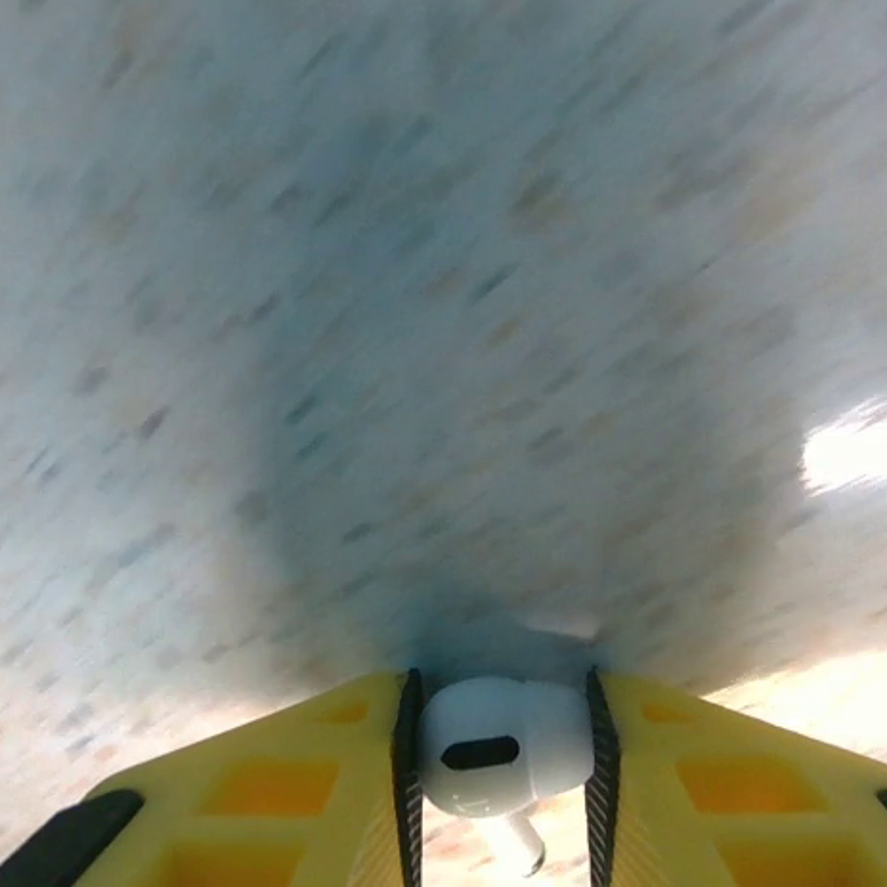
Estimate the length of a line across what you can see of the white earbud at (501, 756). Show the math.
Physical size ≈ 1.9 cm
Opposite edges: (424, 713), (564, 791)
Apparent size = √((564 − 424)² + (791 − 713)²) = 160 px
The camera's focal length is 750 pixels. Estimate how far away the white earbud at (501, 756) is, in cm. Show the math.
Distance = focal length × physical size / apparent size = 750 × 1.9 / 160 = 8.9 cm
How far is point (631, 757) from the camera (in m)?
0.07
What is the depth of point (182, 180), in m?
0.07
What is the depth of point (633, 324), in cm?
7.2
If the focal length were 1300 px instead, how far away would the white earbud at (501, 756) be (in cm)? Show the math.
Distance = focal length × physical size / apparent size = 1300 × 1.9 / 160 = 15.4 cm
